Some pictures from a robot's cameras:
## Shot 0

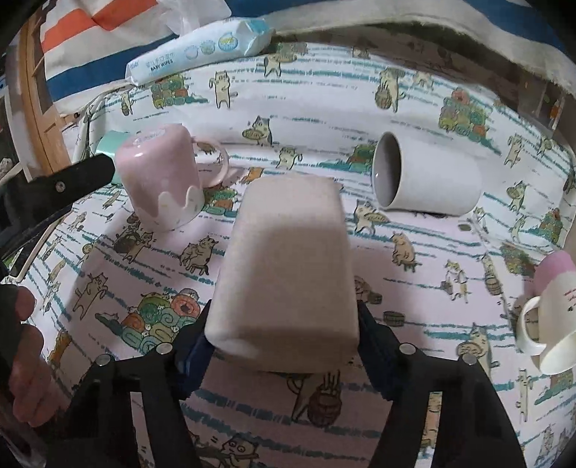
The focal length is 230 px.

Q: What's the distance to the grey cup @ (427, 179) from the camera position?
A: About 17.5 cm.
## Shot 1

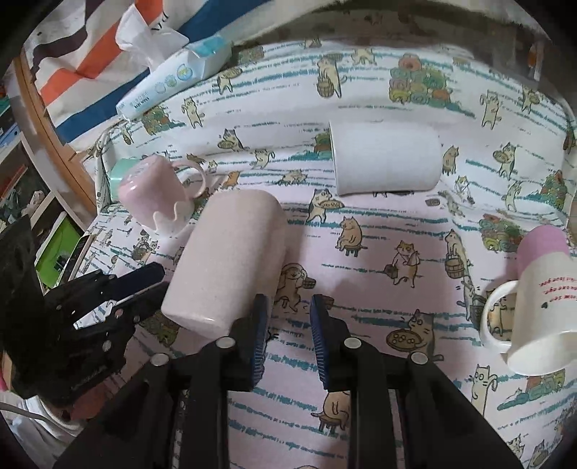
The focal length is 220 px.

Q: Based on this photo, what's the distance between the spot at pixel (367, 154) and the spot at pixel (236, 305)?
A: About 16.1 cm.
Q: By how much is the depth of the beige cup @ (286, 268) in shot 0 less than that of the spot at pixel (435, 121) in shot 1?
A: 9.2 cm.
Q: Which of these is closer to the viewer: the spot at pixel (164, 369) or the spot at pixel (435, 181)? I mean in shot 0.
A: The spot at pixel (164, 369).
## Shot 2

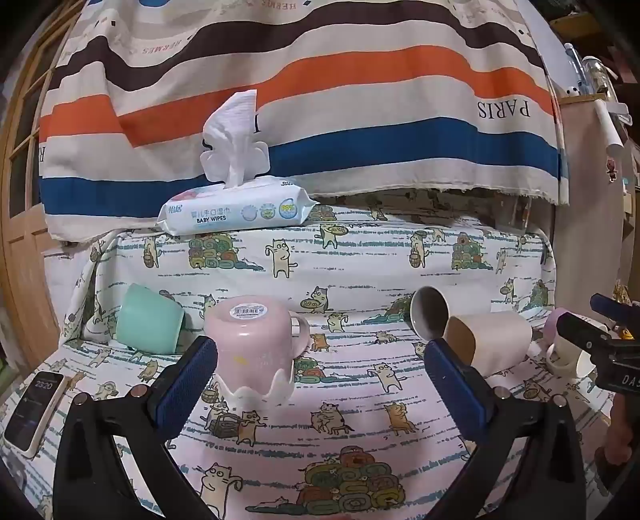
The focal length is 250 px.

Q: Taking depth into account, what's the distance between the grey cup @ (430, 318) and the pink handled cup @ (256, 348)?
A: About 27.3 cm.
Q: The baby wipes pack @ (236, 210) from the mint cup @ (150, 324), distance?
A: About 18.9 cm.
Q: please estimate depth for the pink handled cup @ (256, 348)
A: About 18.7 cm.
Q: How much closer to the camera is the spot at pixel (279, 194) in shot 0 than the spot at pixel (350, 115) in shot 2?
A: 20.3 cm.
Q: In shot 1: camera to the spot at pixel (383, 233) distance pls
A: About 19.3 cm.
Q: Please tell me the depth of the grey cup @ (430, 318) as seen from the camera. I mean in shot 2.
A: About 34.5 cm.
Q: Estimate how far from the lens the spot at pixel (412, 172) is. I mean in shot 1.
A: About 18.0 cm.
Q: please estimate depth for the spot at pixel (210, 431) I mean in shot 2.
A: About 16.8 cm.
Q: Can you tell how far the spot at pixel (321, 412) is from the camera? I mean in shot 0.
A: About 9.7 cm.
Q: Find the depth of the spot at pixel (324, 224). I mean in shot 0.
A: About 10.8 cm.
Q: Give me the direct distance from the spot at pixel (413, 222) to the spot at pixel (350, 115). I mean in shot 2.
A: About 21.2 cm.
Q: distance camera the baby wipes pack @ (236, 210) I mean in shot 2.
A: About 29.4 cm.
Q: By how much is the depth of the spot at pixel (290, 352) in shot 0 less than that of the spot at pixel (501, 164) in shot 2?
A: 25.3 cm.
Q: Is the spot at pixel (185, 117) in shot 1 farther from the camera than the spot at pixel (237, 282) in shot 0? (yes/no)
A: Yes.
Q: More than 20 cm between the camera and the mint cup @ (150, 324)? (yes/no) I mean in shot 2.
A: Yes.
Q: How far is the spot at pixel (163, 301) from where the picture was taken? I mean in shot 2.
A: About 29.2 cm.
